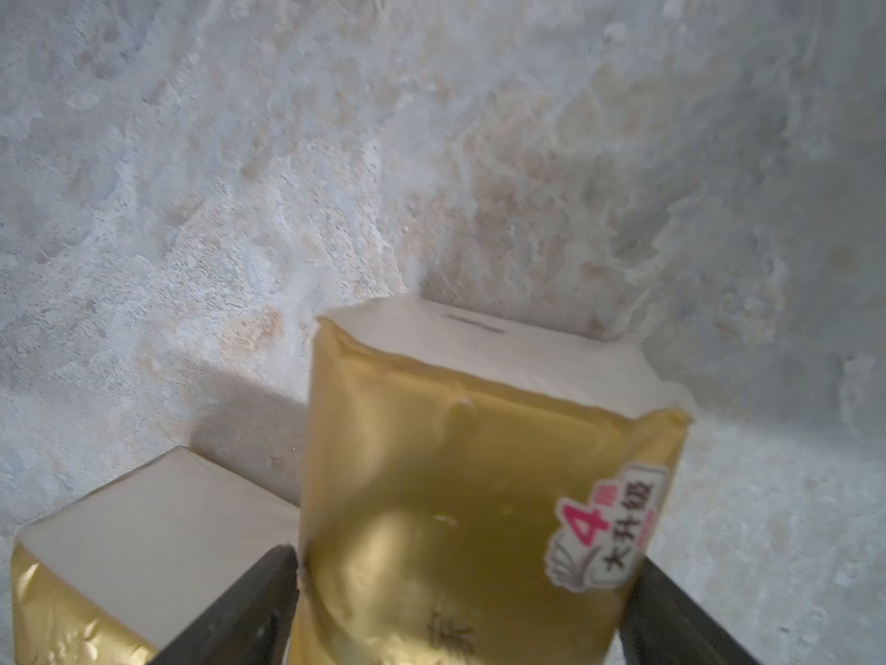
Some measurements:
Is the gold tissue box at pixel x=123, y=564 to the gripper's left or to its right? left
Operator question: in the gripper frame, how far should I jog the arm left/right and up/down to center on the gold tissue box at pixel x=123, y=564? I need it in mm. 118 millimetres left; 34 millimetres down
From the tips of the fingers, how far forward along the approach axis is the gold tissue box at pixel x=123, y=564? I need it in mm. 23 millimetres
